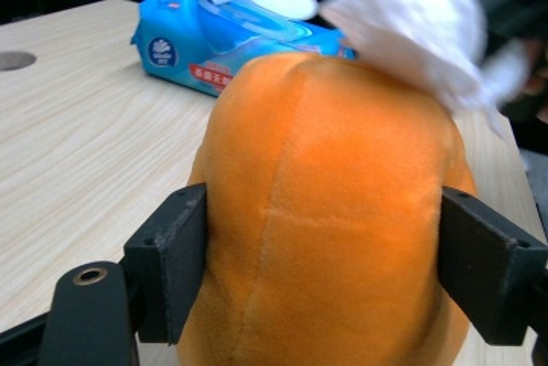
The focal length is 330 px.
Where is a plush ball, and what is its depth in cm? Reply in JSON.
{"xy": [323, 221], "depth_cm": 7.1}
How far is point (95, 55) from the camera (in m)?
0.36
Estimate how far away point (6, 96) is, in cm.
28.7
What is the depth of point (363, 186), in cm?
7.2
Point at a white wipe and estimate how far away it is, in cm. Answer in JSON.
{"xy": [413, 38], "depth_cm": 8.1}
